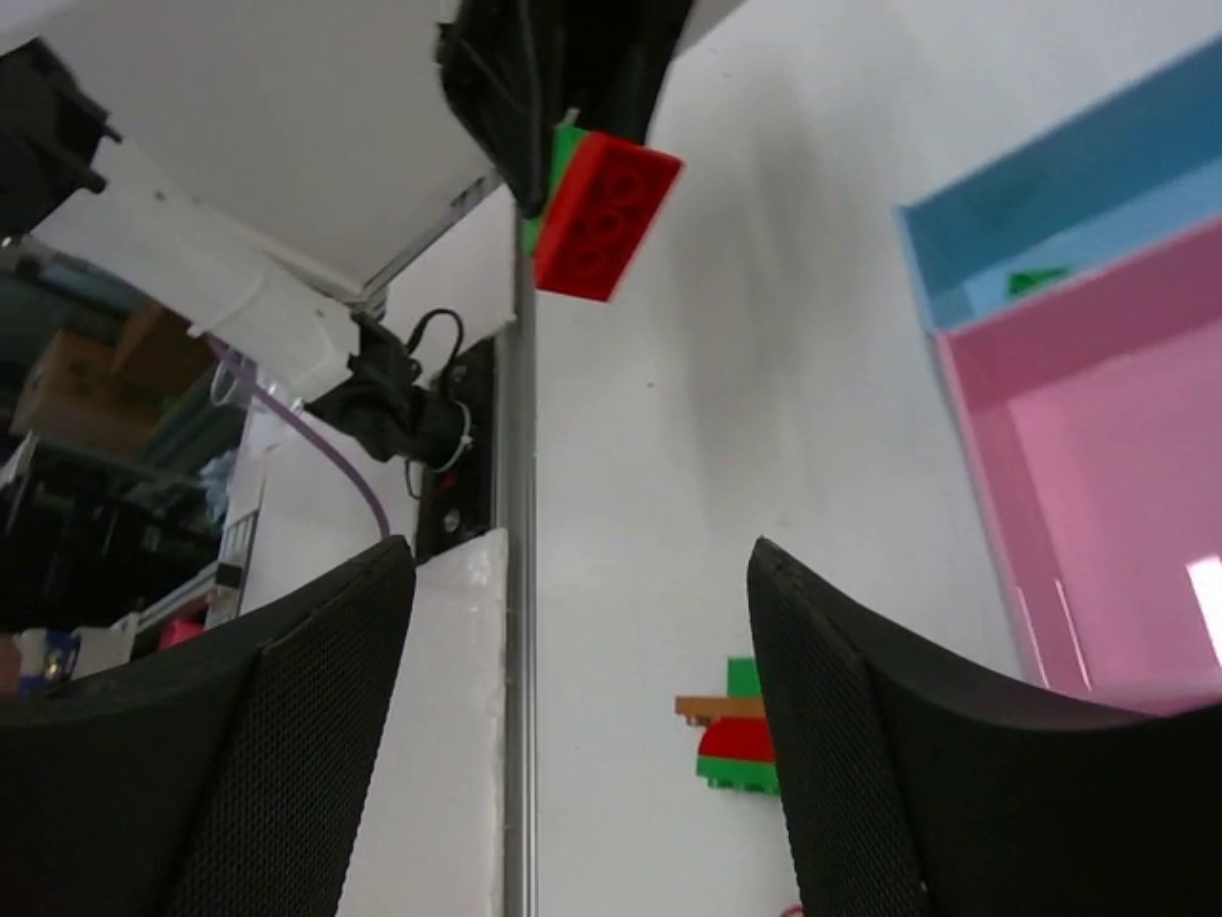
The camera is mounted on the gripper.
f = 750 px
**Give the 3D distance separating the green lego at (x=566, y=142) and the light blue bin at (x=1127, y=172). (in m) Tell me briefly.**
0.253 meters

**Not the pixel distance, the real one: how far is the red lego at (x=617, y=182) from the wide pink bin at (x=1089, y=386) (m)? Tell me briefly.**
About 0.233 meters apart.

**Estimate how far from the lens the red lego at (x=617, y=182) is. (in m) Tell me briefly.**
Roughly 0.257 meters.

**How wide is the red lego at (x=617, y=182), so I know how far to open the claw (m)? Tell me briefly.**
That'd be about 0.034 meters.

